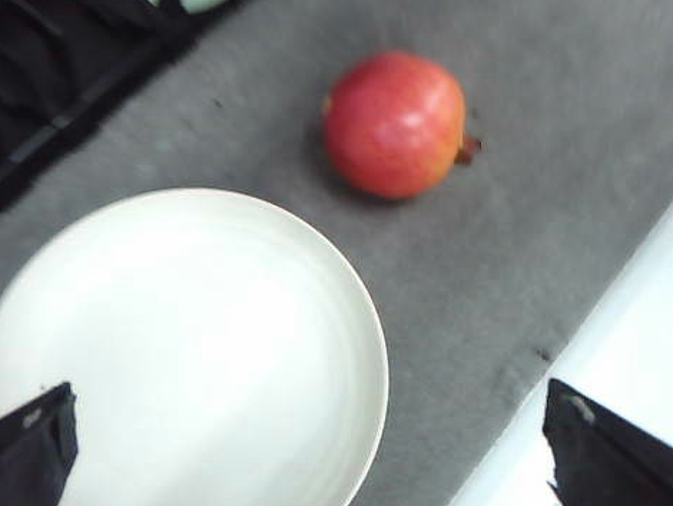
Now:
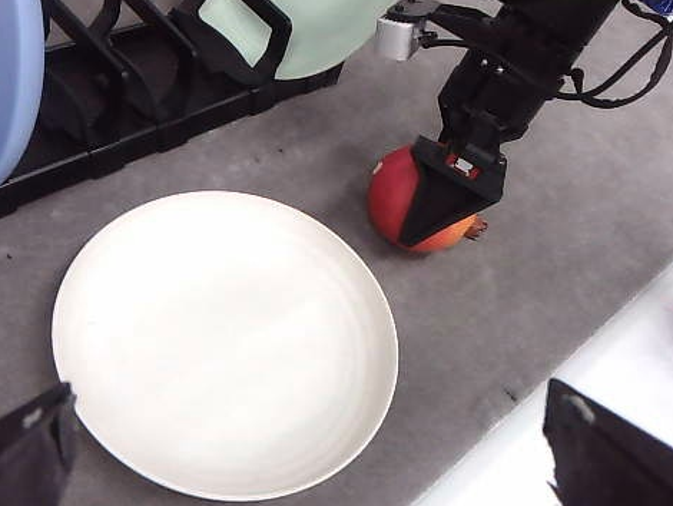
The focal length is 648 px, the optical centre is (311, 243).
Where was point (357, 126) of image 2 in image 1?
[307, 37]
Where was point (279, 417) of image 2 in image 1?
[262, 461]
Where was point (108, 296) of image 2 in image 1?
[38, 367]
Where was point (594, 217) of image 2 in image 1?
[635, 70]
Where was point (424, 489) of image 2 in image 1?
[446, 502]
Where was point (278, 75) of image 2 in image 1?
[187, 2]
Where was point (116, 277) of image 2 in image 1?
[43, 342]
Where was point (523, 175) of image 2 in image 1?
[532, 38]
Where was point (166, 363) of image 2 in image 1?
[122, 428]
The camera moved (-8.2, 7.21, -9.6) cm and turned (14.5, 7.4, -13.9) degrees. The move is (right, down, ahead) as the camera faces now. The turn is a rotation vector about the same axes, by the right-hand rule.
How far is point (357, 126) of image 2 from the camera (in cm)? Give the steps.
Same point in image 1: (307, 37)
Lens distortion: small
With the camera's turn undone = (307, 37) rotated by (-14.5, -7.4, 13.9) degrees = (254, 200)
Shift in x = 254 - 357 = -103 px
Pixels from centre = 254 - 311 = -57 px
Depth = (focal length * move right - pixels from centre * move ahead) / shift = (648 * (-8.2) - (-57) * (-9.6)) / (-103) = (-5313.6 - 547.2) / (-103) = -5860.8 / (-103) = 56.9 cm
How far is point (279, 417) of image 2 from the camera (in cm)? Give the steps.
Same point in image 1: (262, 461)
Lens distortion: small
With the camera's turn undone = (262, 461) rotated by (-14.5, -7.4, 13.9) degrees = (83, 639)
Shift in y = 639 - 417 = 222 px
Pixels from centre = 639 - 243 = 396 px
Depth = (focal length * move down - pixels from centre * move ahead) / shift = (648 * 7.21 - 396 * (-9.6)) / 222 = (4672.08 - (-3801.6)) / 222 = 8473.68 / 222 = 38.2 cm
